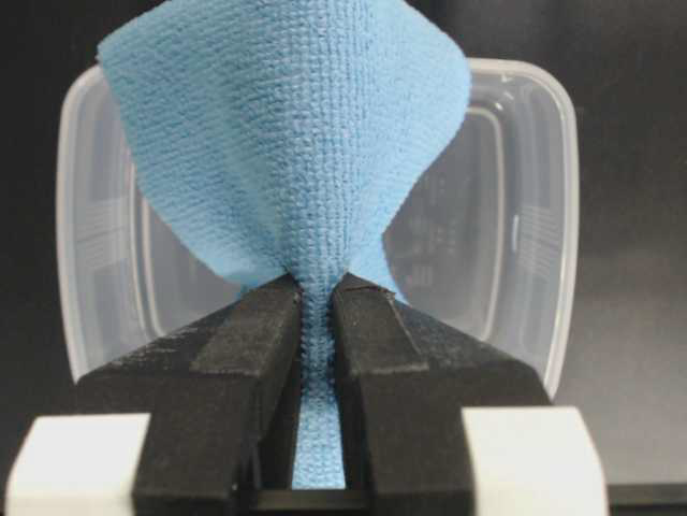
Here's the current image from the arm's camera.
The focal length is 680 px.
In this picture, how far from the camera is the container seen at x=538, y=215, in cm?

Somewhere near 32 cm.

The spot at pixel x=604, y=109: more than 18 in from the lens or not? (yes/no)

No.

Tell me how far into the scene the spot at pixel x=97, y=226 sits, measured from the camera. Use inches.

Depth: 12 in.

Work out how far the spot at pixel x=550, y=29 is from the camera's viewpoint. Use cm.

I'd estimate 32 cm.

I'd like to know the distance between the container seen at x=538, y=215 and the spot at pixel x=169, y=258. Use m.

They're about 0.17 m apart.

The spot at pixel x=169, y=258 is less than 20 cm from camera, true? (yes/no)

No.

